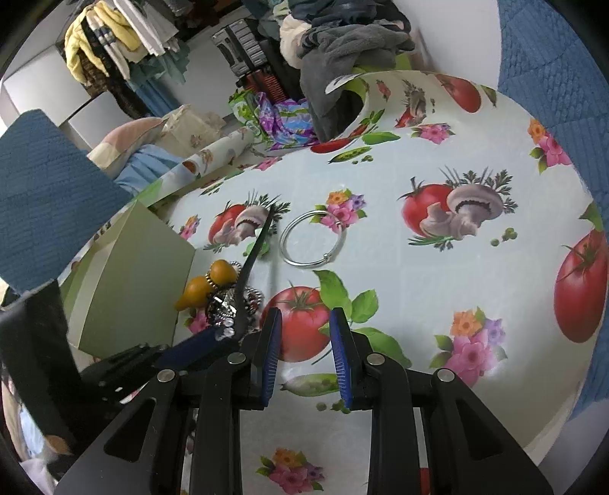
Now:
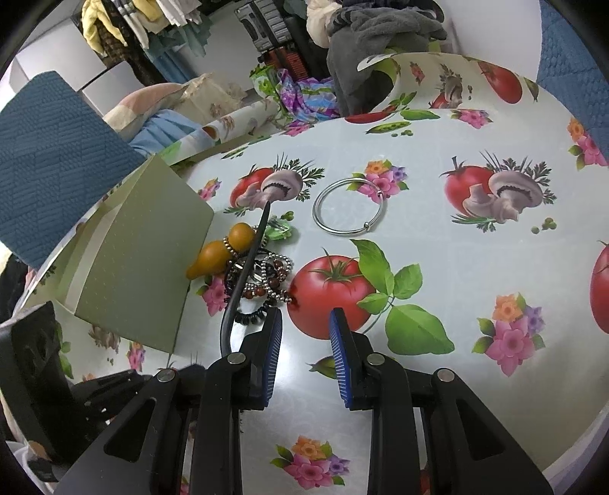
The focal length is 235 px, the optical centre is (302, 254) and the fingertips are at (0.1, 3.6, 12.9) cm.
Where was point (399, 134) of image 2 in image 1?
[359, 161]
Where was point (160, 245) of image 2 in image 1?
[148, 284]
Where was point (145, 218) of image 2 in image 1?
[132, 261]
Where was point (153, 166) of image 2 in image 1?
[137, 210]
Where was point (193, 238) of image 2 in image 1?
[177, 275]
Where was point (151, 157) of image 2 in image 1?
[135, 198]
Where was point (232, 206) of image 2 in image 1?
[210, 243]
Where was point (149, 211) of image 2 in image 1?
[136, 254]
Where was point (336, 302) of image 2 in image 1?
[301, 328]
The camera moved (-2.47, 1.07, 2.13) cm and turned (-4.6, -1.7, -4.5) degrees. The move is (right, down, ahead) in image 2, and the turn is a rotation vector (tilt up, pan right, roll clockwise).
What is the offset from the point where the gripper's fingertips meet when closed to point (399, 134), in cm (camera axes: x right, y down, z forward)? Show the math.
Same point in image 1: (359, 161)
Lens distortion: too large to triangulate
Depth by eye ≈ 22.1 cm
Right of the camera ≈ 10.8 cm
Down from the camera ≈ -13.3 cm
Offset = (right, down, depth) - fingertips = (10.8, -13.3, 22.1) - (0.1, 3.6, 12.9) = (10.7, -16.9, 9.2) cm
Would closing now pinch that exact spot? no
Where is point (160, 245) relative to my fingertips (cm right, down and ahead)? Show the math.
Same point in image 1: (148, 284)
Lens distortion: too large to triangulate
Depth by eye ≈ 19.6 cm
Right of the camera ≈ -13.7 cm
Down from the camera ≈ -0.8 cm
Offset = (right, down, depth) - fingertips = (-13.7, -0.8, 19.6) - (0.1, 3.6, 12.9) = (-13.8, -4.4, 6.7) cm
Would closing now pinch that exact spot? no
